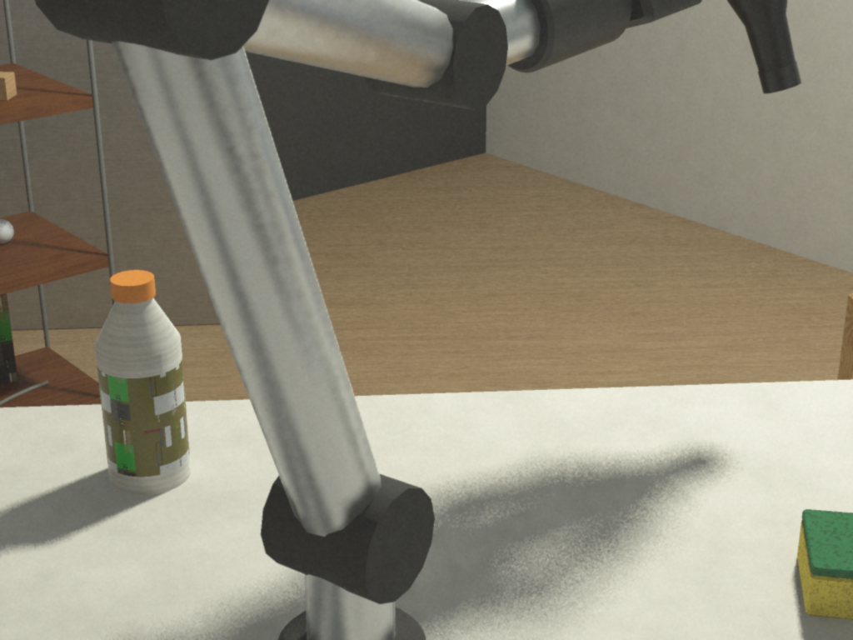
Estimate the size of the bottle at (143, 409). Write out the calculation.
True size ≈ 16.3 cm
Edge pixels: (131, 270), (151, 493)
Size in the image = √((151 − 131)² + (493 − 270)²) = 224 px
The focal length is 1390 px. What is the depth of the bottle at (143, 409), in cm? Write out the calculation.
Distance from the camera = focal length × true size / size in the image = 1390 × 16.3 / 224 = 101.1 cm
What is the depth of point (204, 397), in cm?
292.6
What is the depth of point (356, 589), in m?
0.73
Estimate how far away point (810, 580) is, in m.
0.86
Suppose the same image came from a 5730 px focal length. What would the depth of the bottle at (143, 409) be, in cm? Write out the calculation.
Distance from the camera = focal length × true size / size in the image = 5730 × 16.3 / 224 = 417.0 cm
